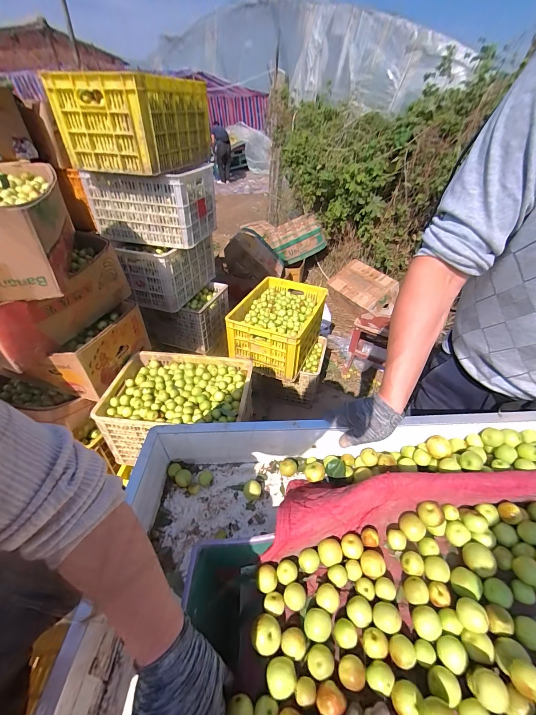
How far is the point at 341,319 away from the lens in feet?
9.15

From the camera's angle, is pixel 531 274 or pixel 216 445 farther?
pixel 216 445

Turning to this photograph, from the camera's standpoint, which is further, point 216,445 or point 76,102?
point 76,102

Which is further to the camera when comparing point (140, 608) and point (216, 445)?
point (216, 445)

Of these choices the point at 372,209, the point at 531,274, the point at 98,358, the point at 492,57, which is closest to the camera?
the point at 531,274

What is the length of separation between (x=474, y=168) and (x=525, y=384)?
394 mm

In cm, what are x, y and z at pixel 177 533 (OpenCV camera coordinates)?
(-16.1, 31.1, 54.4)

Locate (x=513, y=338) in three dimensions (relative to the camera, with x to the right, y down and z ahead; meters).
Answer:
(0.442, -0.034, 0.554)

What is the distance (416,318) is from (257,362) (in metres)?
1.08

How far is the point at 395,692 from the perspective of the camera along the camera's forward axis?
35.5 centimetres

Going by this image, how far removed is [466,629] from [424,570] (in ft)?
0.24

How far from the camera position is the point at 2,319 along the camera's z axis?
79.0cm

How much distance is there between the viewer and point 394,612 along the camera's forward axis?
16.24 inches

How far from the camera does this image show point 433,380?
77.7cm

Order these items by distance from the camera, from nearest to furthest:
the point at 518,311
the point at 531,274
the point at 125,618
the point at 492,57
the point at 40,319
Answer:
the point at 125,618, the point at 531,274, the point at 518,311, the point at 40,319, the point at 492,57

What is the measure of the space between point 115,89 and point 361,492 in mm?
1341

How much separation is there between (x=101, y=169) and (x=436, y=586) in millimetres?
1553

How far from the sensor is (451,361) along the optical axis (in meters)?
0.73

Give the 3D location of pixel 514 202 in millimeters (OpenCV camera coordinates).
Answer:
(345, -217, 431)

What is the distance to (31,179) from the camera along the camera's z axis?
96.7cm

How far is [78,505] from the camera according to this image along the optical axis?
28.0cm

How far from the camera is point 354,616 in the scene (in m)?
0.42

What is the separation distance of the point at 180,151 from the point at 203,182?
6.80 inches
